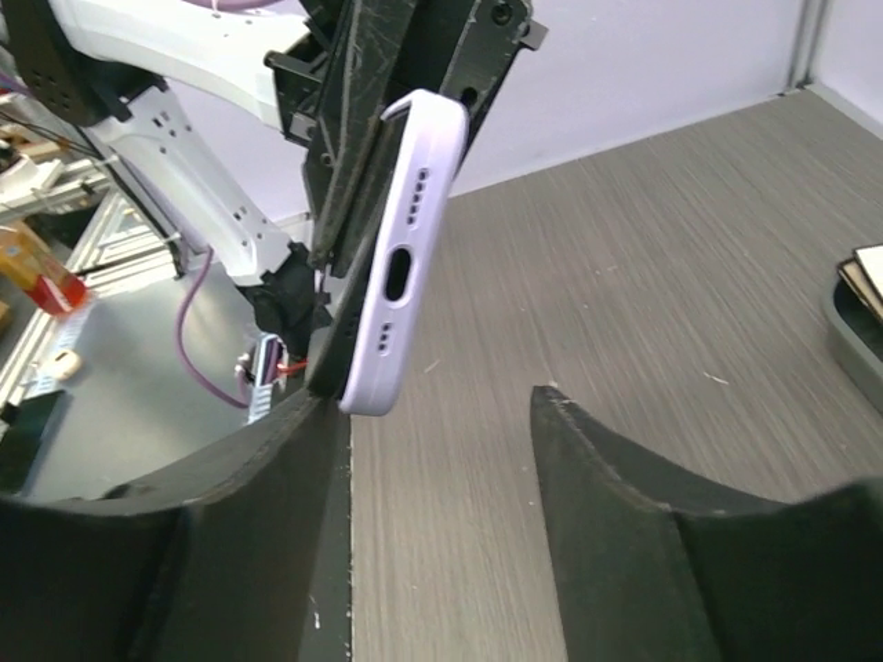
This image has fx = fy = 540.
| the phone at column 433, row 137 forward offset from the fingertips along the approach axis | 16 mm. |
